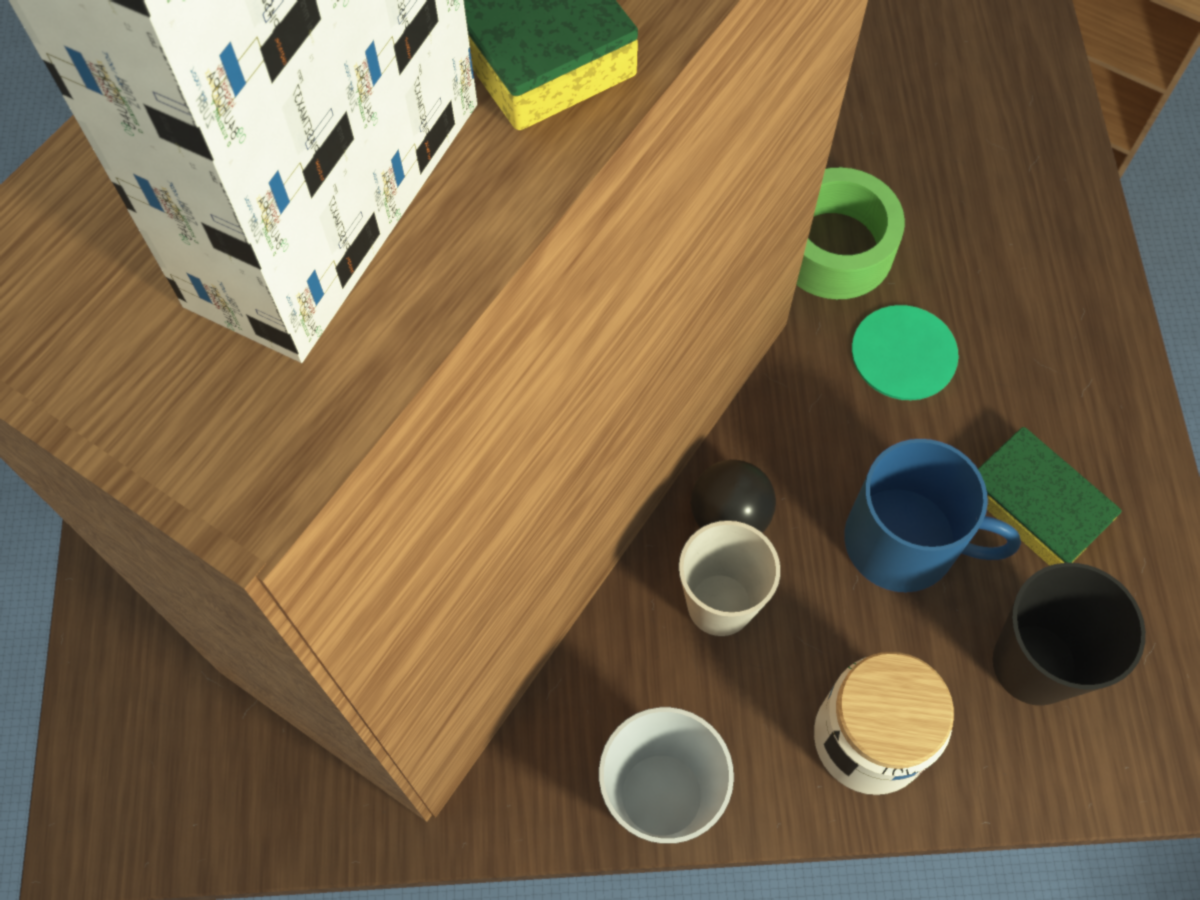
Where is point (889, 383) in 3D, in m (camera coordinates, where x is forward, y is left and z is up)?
(1.117, -0.244, 0.056)

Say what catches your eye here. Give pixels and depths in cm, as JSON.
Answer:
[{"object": "mug", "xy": [921, 513], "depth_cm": 106.8}, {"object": "coaster", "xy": [904, 352], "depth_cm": 112.9}]

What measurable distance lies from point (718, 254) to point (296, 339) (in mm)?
365

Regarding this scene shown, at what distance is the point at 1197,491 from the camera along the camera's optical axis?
1.080 meters

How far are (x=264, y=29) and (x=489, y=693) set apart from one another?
0.591 m

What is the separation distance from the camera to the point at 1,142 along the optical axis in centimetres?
239.1

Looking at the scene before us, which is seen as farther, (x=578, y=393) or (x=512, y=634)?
(x=512, y=634)

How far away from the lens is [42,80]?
2.449 m

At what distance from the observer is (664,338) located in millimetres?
802

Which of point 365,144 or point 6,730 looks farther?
point 6,730

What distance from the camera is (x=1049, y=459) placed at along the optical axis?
1.062 m

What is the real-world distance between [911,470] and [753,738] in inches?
9.56

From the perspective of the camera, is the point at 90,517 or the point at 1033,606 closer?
the point at 90,517

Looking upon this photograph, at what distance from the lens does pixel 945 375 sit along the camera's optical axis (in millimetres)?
1120

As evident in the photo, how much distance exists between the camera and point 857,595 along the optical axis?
1.044m

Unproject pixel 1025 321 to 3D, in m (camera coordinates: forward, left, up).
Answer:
(1.146, -0.368, 0.111)

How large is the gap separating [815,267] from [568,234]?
0.595 m

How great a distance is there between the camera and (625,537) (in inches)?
40.60
